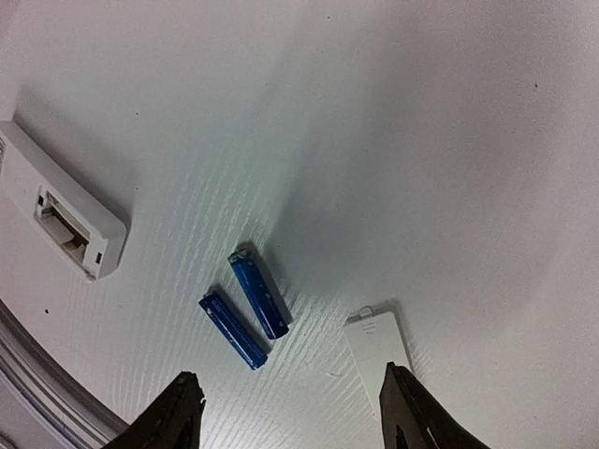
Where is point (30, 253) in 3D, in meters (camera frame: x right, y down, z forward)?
(-0.197, 0.022, 0.186)

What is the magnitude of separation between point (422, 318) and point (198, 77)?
14.9cm

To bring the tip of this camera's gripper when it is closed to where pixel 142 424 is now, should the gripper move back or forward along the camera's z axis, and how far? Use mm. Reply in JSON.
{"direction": "back", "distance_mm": 32}

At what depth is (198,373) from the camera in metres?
0.164

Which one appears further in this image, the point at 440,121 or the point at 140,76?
the point at 140,76

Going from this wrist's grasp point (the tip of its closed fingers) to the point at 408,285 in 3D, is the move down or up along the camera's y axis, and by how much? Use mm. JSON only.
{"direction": "up", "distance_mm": 26}

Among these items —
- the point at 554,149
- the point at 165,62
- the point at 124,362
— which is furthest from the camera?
the point at 124,362

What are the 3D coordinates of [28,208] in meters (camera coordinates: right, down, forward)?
(-0.160, -0.010, 0.149)

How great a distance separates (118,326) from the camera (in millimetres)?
173

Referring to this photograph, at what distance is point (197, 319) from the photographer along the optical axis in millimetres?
157

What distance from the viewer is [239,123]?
0.437ft

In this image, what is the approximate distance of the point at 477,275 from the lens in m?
0.122

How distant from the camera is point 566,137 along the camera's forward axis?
0.101 meters

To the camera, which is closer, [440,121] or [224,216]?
[440,121]

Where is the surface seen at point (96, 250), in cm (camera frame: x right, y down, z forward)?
(-9.9, 1.3, 14.2)

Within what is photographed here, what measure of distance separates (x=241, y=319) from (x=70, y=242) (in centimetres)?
10.8

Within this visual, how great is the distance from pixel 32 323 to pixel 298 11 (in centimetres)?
29.7

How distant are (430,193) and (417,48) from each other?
6.0 centimetres

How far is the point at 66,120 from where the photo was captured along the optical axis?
156 millimetres

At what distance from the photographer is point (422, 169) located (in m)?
0.120

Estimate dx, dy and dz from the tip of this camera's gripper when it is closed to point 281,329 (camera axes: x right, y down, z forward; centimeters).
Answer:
(-0.5, -0.5, 4.5)

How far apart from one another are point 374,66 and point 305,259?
0.282 feet

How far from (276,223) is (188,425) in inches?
3.43

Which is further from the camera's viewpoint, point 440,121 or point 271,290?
point 271,290

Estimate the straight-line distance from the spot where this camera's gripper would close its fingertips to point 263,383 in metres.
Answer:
0.071

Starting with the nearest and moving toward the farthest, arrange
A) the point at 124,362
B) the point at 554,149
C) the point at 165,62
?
the point at 554,149 < the point at 165,62 < the point at 124,362

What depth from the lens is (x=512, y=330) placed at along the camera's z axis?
12.1 cm
